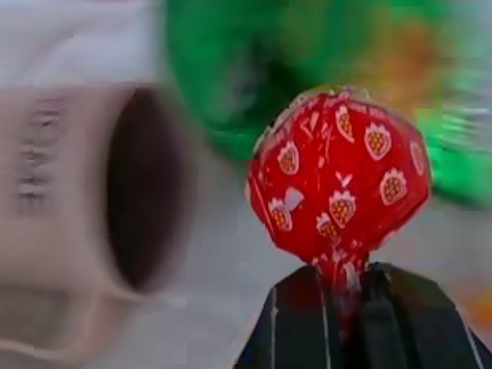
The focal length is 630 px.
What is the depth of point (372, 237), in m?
0.095
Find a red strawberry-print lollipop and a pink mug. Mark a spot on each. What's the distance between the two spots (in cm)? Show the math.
Red strawberry-print lollipop: at (337, 178), depth ≈ 9.2 cm
Pink mug: at (42, 195), depth ≈ 20.1 cm
Difference across the image ≈ 8.5 cm
Depth difference = 20.1 − 9.2 = 10.9 cm
Distance = √(difference across the image² + depth difference²) = √(8.5² + 10.9²) = 13.8 cm
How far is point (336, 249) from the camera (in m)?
0.093
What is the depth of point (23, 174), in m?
0.204
